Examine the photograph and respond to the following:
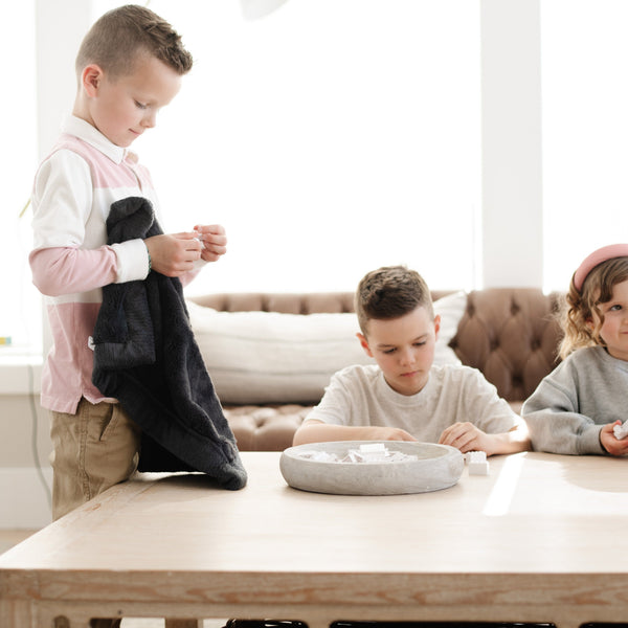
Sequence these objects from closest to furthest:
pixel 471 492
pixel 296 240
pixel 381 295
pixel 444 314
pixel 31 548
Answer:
pixel 31 548
pixel 471 492
pixel 381 295
pixel 444 314
pixel 296 240

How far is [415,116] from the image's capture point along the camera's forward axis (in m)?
3.42

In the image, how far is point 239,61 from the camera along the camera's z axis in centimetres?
347

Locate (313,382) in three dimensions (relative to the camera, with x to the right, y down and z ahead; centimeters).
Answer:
(0, 25, 285)

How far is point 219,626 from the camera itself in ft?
6.88

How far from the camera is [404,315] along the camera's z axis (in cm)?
167

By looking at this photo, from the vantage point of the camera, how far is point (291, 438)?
7.99 ft

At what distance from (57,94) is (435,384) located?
2264 mm

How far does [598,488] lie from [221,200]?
2570mm

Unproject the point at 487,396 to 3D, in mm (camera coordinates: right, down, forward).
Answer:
(377, 179, 1725)

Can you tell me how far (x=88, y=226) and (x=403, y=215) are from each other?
89.5 inches

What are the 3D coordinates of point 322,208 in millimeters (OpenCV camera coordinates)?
(39, -457, 3439)

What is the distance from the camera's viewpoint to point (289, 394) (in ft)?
9.41

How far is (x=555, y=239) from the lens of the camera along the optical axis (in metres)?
3.32

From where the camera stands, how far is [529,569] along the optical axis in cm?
77

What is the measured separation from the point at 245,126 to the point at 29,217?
101cm

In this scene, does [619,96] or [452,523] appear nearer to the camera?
[452,523]

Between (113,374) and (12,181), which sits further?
(12,181)

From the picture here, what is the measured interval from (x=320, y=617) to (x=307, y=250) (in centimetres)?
270

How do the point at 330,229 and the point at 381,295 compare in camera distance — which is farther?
the point at 330,229

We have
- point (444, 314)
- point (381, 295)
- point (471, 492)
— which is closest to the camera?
point (471, 492)

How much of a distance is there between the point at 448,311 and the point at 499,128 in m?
0.84

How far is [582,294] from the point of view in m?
1.73
